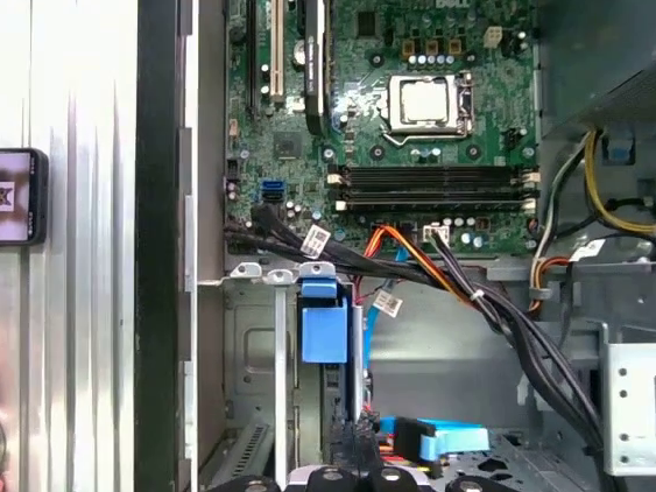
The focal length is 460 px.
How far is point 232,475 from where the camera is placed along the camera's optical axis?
0.259 m

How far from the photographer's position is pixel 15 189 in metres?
0.372

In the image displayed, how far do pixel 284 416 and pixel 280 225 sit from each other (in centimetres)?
12.7

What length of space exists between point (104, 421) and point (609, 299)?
38.4 centimetres

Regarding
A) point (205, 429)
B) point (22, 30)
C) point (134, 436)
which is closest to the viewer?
point (134, 436)

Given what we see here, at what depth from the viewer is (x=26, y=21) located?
1.299ft

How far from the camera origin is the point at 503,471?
306mm

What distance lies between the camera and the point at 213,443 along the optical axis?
0.312 meters

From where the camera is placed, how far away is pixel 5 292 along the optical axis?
1.249ft

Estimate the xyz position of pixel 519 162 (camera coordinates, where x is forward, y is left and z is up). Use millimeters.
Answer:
(361, -149, 65)

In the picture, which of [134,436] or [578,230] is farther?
[578,230]

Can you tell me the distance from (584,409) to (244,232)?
0.773ft

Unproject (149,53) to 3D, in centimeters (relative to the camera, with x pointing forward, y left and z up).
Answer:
(21.1, 8.1, 8.8)

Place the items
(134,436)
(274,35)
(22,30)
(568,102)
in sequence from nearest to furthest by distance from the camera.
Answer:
(134,436)
(568,102)
(274,35)
(22,30)

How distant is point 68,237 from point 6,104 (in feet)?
0.416

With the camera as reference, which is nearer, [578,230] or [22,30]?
[578,230]

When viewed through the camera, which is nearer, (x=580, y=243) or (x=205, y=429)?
(x=205, y=429)

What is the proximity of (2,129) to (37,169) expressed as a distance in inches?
2.23

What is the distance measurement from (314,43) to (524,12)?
7.45 inches

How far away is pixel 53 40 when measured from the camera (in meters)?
0.394

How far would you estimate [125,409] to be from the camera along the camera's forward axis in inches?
14.70

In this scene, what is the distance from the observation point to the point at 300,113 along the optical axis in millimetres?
369

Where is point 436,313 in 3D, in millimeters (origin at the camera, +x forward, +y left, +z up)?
(374, -88, -55)
